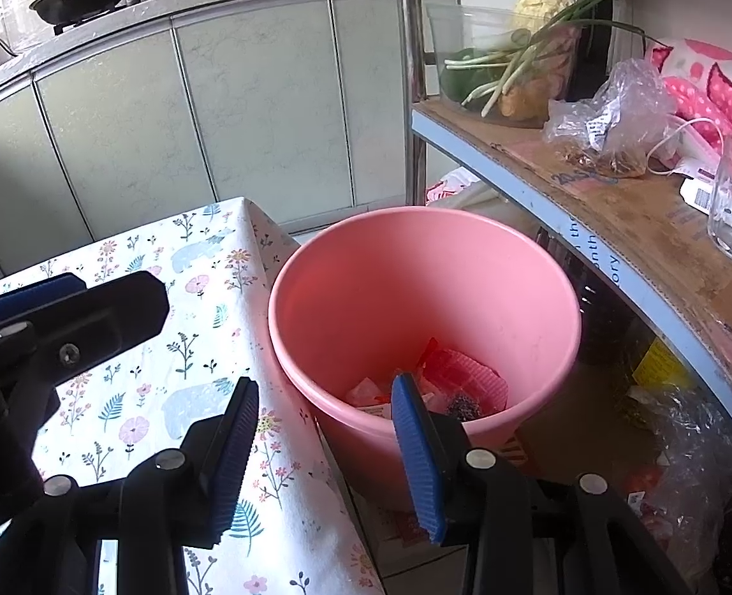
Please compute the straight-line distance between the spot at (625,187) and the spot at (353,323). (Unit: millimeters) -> Approximately 303 millimeters.
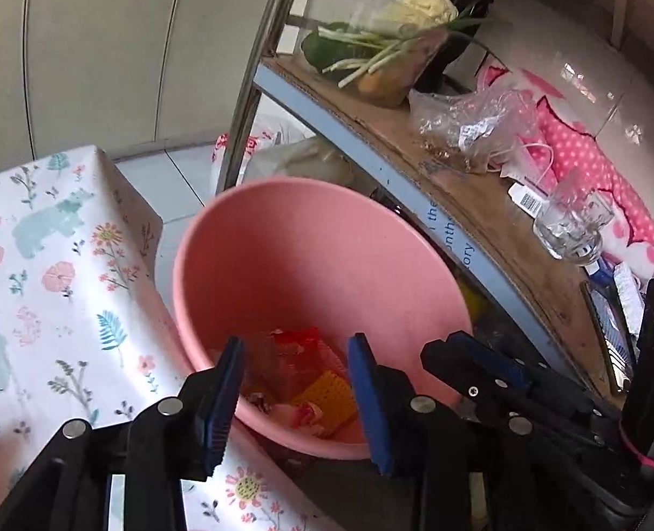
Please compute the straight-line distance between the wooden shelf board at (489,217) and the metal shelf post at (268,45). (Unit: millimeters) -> Approximately 395 millimeters.
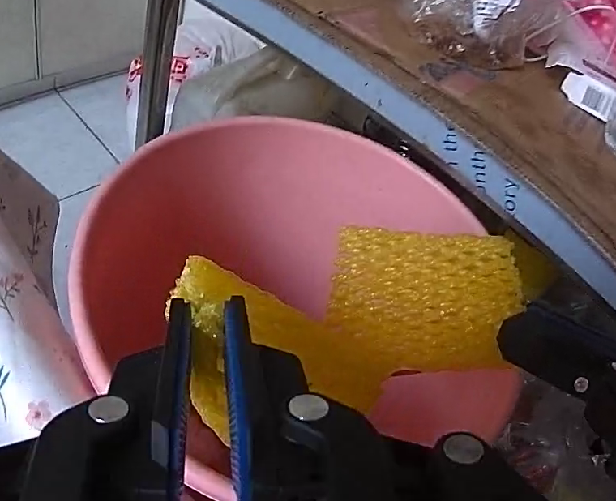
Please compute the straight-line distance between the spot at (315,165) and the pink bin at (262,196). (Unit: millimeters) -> Approximately 39 millimeters.
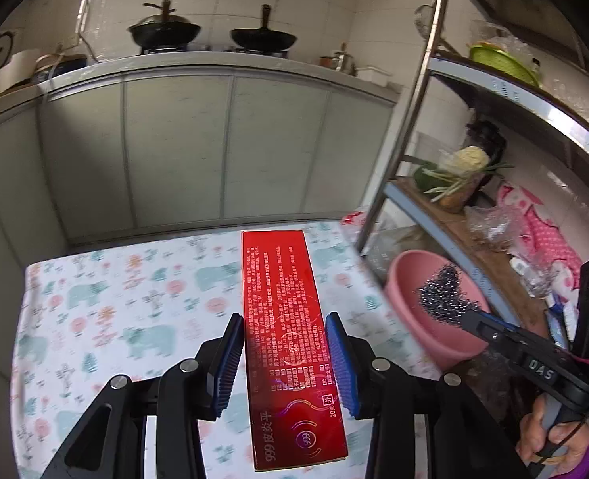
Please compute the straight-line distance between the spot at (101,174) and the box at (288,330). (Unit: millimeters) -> Approximately 982 millimeters.
